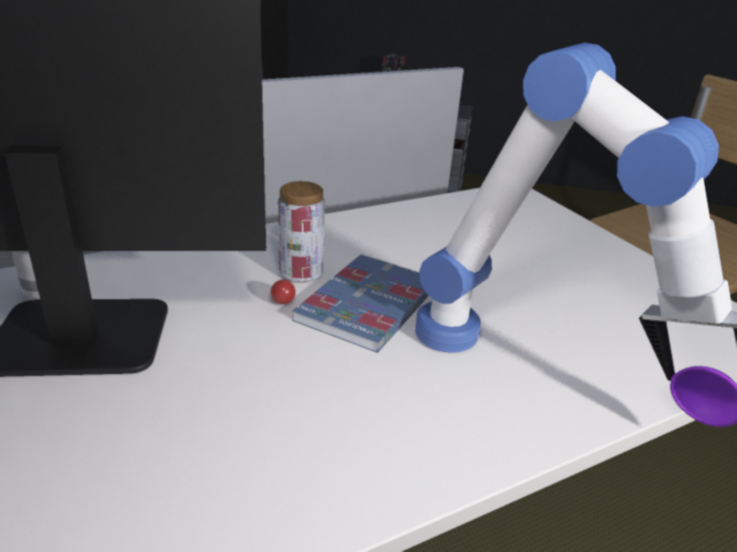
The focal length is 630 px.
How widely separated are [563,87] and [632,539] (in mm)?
1208

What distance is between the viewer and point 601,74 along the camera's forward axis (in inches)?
25.76

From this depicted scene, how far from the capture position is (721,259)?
1.696 metres

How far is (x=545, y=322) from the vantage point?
988 mm

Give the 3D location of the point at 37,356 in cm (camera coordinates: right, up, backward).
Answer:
(-43.4, -10.6, -83.0)

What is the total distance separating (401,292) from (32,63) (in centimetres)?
58.2

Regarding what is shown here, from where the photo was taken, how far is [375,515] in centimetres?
65.9

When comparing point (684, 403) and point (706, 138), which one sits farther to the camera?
point (684, 403)

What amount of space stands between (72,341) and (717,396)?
807 mm

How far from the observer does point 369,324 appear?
36.34 inches

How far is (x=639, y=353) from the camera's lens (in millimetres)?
932

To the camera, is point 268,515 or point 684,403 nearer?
point 268,515

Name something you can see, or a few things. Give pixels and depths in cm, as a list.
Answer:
- book (364, 303): 97.1 cm
- bowl (706, 395): 73.0 cm
- ball (283, 292): 96.3 cm
- jar (301, 231): 99.2 cm

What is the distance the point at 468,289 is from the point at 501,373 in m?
0.127

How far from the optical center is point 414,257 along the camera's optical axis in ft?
3.759

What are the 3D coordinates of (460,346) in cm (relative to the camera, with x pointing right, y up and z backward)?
(13.0, -10.0, -89.8)

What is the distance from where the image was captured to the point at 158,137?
2.465 feet

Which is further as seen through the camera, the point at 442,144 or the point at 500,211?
the point at 442,144
